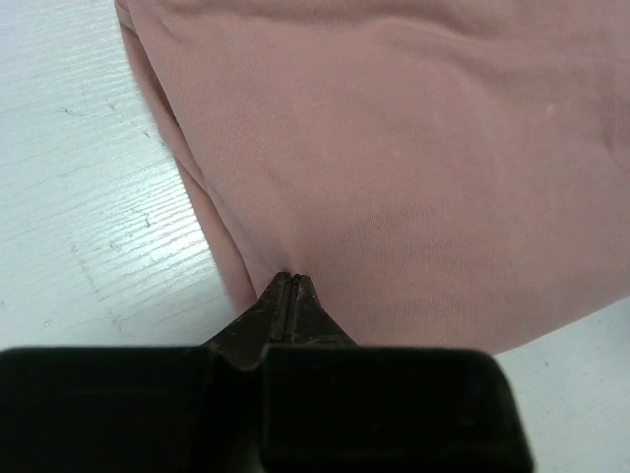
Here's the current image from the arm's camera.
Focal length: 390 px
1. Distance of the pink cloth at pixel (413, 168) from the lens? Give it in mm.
167 mm
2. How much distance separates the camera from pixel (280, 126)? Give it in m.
0.162 m
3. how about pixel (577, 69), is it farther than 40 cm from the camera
no
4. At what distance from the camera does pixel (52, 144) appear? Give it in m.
0.166 m
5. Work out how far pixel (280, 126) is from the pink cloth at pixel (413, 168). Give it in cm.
6.0 cm
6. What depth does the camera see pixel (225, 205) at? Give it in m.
0.166 m
